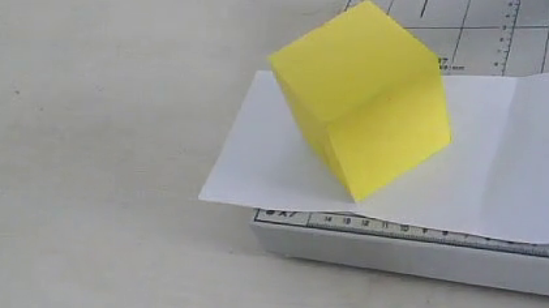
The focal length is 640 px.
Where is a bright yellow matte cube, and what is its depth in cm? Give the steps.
Position in the image: (360, 82)
Opposite edges: (327, 23), (412, 167)
Size in the image = √((412 − 327)² + (167 − 23)²) = 167 px
Physical size ≈ 8.2 cm
Depth = focal length × physical size ÷ size in the image = 640 × 8.2 ÷ 167 = 31.4 cm
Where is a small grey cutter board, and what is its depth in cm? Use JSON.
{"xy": [535, 8], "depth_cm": 38.0}
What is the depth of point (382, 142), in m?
0.302
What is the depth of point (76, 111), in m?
0.488
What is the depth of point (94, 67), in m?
0.518
